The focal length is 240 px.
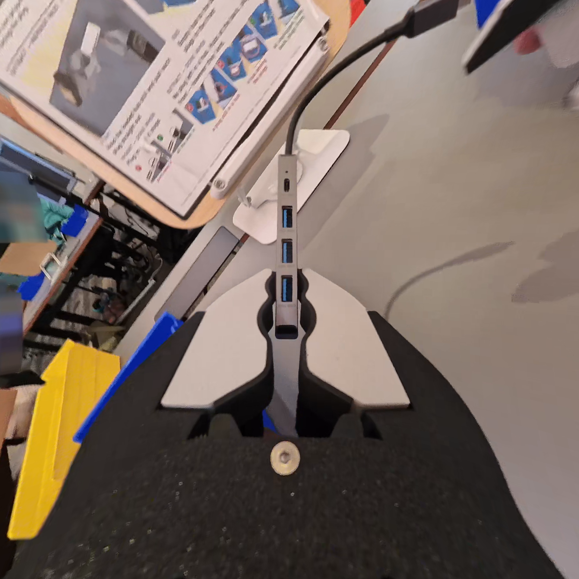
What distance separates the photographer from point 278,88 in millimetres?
285

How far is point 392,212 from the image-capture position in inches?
11.39

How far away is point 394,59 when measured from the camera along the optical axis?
39.9 cm

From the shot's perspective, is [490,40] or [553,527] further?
[553,527]

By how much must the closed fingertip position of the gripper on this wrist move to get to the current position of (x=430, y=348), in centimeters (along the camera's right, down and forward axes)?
(12.5, 6.1, 7.0)

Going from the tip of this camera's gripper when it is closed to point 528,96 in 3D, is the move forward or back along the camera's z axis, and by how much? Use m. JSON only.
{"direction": "forward", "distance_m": 0.106}

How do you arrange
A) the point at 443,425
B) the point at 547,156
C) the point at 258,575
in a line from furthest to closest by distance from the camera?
the point at 547,156 → the point at 443,425 → the point at 258,575

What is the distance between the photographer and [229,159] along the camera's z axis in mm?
276

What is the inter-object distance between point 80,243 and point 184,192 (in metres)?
2.145

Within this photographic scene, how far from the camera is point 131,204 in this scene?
2194mm

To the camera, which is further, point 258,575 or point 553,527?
point 553,527

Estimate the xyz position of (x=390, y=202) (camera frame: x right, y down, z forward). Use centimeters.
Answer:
(12.3, -10.5, 29.5)

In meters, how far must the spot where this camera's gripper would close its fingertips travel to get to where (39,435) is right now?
0.572

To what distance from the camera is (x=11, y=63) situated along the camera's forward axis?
23.7cm

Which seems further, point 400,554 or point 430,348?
point 430,348

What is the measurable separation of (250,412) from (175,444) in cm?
2.3

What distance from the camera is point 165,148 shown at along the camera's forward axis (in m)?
0.276

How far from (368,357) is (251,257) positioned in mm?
361

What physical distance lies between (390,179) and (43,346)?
3.964 ft

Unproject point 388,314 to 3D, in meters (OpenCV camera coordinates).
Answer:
(0.100, 0.025, 0.246)

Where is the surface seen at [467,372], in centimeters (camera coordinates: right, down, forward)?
(14.1, 6.6, 19.2)

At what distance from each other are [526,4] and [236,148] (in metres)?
0.257

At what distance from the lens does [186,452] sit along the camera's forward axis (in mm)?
50

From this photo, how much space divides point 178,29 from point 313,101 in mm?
316

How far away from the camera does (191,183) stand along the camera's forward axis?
0.950 feet

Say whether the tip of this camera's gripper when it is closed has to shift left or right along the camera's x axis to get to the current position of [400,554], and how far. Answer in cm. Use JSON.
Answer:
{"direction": "right", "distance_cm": 1.9}

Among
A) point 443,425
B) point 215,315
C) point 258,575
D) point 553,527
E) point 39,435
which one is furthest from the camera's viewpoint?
point 39,435
